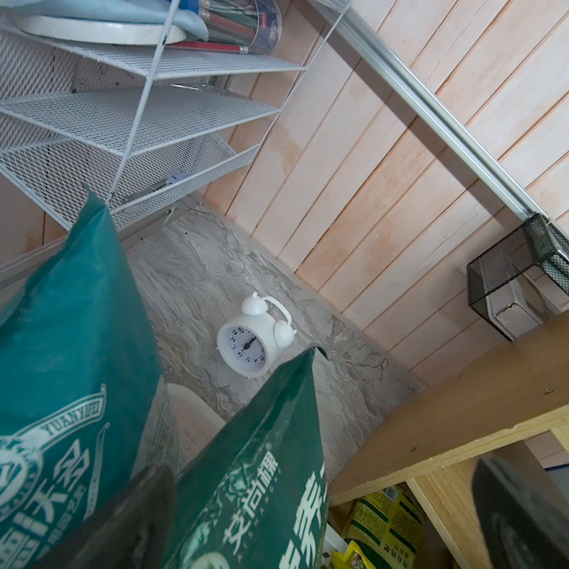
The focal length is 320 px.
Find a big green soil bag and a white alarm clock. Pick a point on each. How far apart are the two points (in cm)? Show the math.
Big green soil bag: at (26, 431), depth ≈ 10.0 cm
White alarm clock: at (254, 336), depth ≈ 43.4 cm
Difference across the image ≈ 1.9 cm
Depth difference = 43.4 - 10.0 = 33.4 cm
Distance = √(difference across the image² + depth difference²) = √(1.9² + 33.4²) = 33.5 cm
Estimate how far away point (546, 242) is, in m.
0.42
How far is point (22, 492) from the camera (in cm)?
9.8
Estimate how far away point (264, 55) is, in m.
0.42
